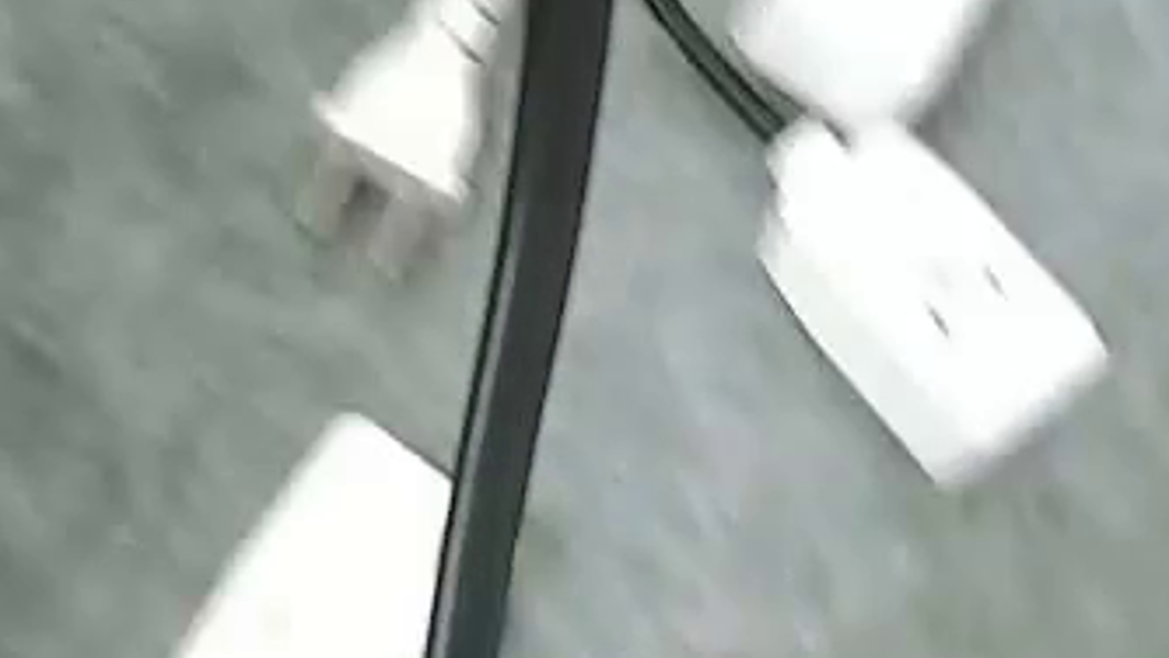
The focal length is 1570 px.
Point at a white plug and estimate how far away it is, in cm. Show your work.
Position in the image: (908, 278)
Opposite edges: (786, 138), (1036, 426)
Size in the image = √((1036 - 786)² + (426 - 138)²) = 381 px
Actual size ≈ 6.3 cm
Depth = focal length · actual size / size in the image = 1570 · 6.3 / 381 = 26.0 cm
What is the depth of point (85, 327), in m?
0.249
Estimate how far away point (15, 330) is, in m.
0.248
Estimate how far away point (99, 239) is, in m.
0.251
